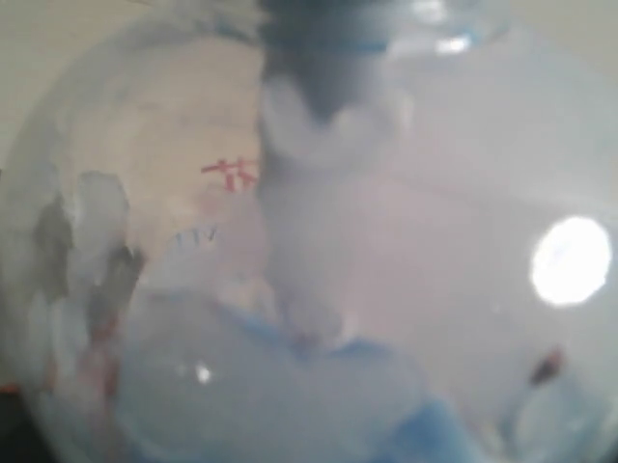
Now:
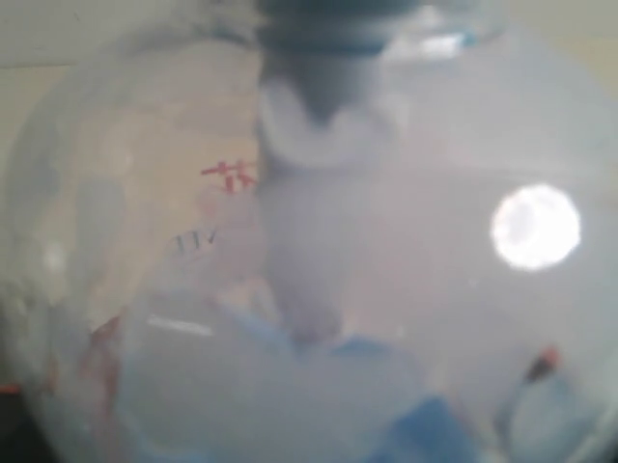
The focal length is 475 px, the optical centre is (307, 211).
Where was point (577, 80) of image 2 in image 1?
out of view
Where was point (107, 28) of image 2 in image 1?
out of view
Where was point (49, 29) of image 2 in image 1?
out of view
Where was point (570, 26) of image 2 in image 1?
out of view
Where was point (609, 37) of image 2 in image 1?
out of view
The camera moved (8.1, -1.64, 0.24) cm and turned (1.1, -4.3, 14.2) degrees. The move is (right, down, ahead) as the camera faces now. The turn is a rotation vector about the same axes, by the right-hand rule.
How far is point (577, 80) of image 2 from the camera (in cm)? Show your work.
In image 1: out of view, so can't triangulate
Depth by eye: about 37.2 cm
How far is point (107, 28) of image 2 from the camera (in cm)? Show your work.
In image 1: out of view, so can't triangulate
Depth by eye: about 41.1 cm
